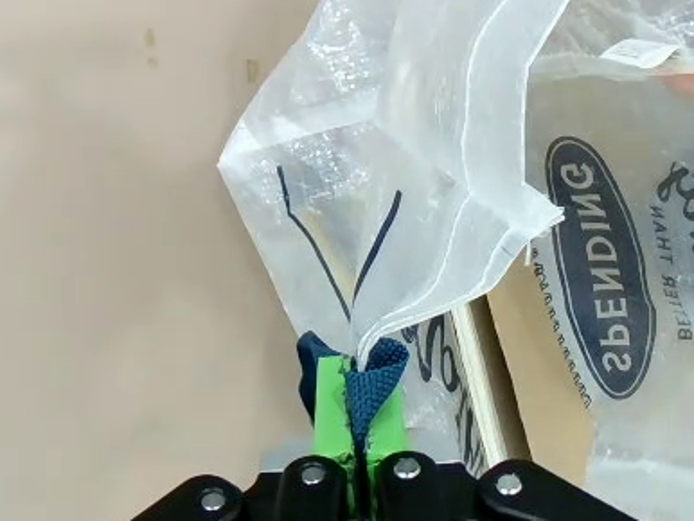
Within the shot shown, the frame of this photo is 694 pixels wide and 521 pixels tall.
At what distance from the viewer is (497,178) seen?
0.113m

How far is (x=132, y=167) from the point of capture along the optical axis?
34.2cm

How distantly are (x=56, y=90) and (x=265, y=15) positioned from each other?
4.85 inches

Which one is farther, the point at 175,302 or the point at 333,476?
the point at 175,302

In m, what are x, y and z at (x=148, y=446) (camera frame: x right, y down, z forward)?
(-0.121, 0.112, 0.370)

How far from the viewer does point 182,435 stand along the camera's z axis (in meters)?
0.373

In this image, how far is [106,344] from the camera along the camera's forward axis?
355mm

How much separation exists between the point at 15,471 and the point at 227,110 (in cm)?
25.5

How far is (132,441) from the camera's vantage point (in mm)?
367

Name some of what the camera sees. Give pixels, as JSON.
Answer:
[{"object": "round dark logo", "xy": [608, 272]}]

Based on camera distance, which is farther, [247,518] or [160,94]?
[160,94]

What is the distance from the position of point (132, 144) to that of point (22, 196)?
7.0 centimetres

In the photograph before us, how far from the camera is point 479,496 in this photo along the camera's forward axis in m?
0.101

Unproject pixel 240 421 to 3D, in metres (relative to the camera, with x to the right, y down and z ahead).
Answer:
(-0.065, 0.097, 0.379)

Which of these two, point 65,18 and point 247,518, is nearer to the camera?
point 247,518

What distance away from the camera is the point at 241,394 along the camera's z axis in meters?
0.377

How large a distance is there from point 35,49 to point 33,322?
0.500 feet

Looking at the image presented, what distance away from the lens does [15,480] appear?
0.355 meters
